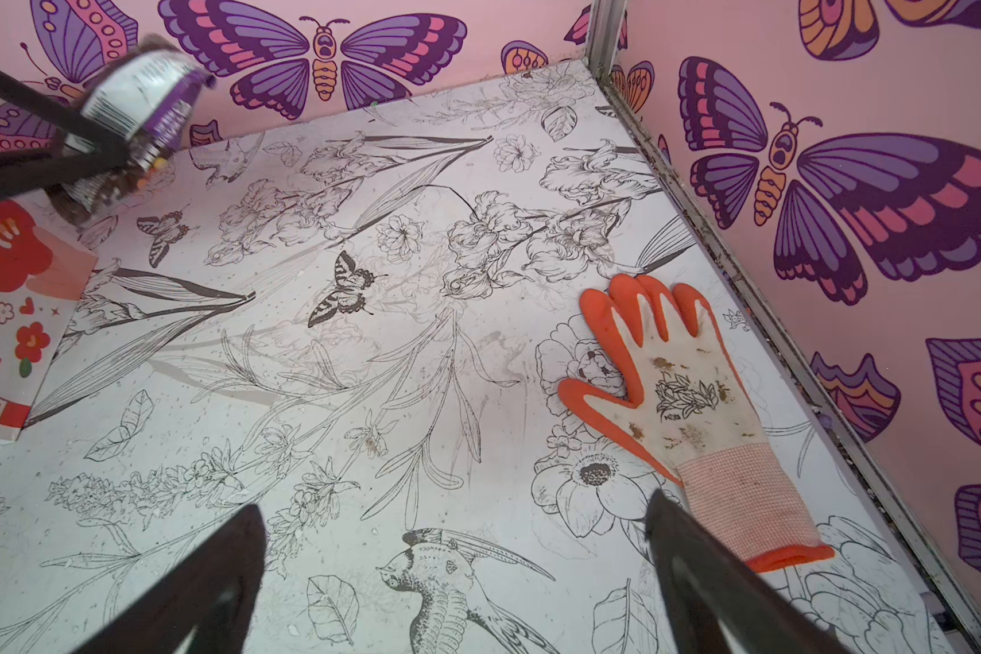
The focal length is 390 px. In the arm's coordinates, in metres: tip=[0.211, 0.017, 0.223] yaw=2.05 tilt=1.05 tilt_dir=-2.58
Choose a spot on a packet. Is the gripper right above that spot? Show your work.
Packet: at (144, 96)
Going straight down, the gripper lands at: (495, 555)
Gap right in the image ≈ -0.173 m
Gap up in the image ≈ 0.204 m
Image right, in the arm's axes = (cos(yaw), sin(yaw)) = (cos(2.05), sin(2.05)) = (-0.461, 0.887)
Image up, in the arm's axes = (-sin(yaw), cos(yaw)) = (-0.887, -0.461)
Move = gap right × image right + gap up × image up = -0.173 × (-0.461, 0.887) + 0.204 × (-0.887, -0.461) = (-0.101, -0.247) m
New position = tip + move = (0.211, 0.017) + (-0.101, -0.247) = (0.110, -0.230) m
Distance to move = √((-0.101)² + (-0.247)²) = 0.267 m
Lined up (within 0.02 m)? 0.267 ≥ 0.02, so no
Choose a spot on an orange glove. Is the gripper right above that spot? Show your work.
Orange glove: at (683, 398)
Going straight down, the gripper lands at: (495, 555)
Gap right in the image ≈ 0.151 m
Gap up in the image ≈ 0.094 m
Image right, in the arm's axes = (cos(yaw), sin(yaw)) = (cos(2.05), sin(2.05)) = (-0.461, 0.887)
Image up, in the arm's axes = (-sin(yaw), cos(yaw)) = (-0.887, -0.461)
Move = gap right × image right + gap up × image up = 0.151 × (-0.461, 0.887) + 0.094 × (-0.887, -0.461) = (-0.153, 0.091) m
New position = tip + move = (0.211, 0.017) + (-0.153, 0.091) = (0.058, 0.108) m
Distance to move = √((-0.153)² + 0.091²) = 0.178 m
Lined up (within 0.02 m)? 0.178 ≥ 0.02, so no
